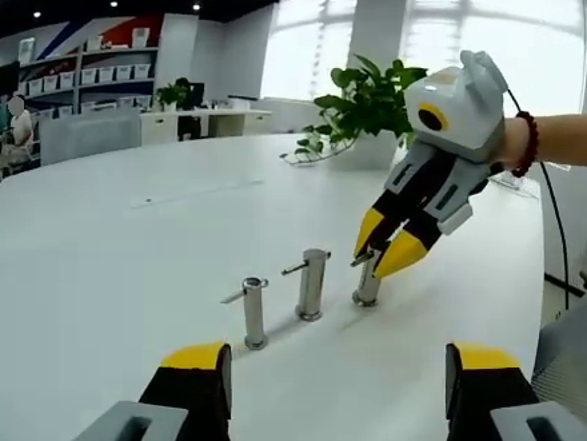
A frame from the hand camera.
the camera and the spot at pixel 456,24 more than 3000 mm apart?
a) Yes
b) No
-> b
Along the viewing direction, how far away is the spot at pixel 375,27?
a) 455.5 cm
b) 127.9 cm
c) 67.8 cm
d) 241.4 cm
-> d
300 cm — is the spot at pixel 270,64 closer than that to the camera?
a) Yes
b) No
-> b
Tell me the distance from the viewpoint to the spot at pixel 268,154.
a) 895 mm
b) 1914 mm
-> a
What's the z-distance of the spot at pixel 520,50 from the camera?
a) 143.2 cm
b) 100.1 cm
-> a
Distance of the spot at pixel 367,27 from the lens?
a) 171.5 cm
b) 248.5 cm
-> b
